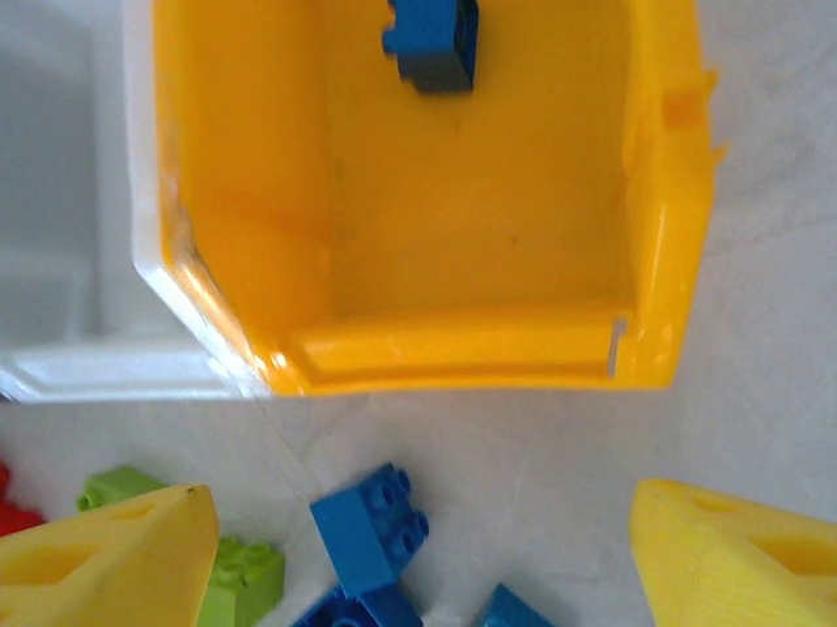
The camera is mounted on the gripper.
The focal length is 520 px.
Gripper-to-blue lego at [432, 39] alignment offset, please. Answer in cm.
right 0.4 centimetres; up 7.9 centimetres
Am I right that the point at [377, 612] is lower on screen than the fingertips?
yes
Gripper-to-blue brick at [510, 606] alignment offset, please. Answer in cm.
right 3.1 centimetres; down 9.0 centimetres
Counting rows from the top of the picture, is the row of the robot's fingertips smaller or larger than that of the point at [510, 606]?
smaller
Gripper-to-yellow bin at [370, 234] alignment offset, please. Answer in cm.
left 1.8 centimetres; up 1.5 centimetres
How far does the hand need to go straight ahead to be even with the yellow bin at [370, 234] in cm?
11.7 centimetres
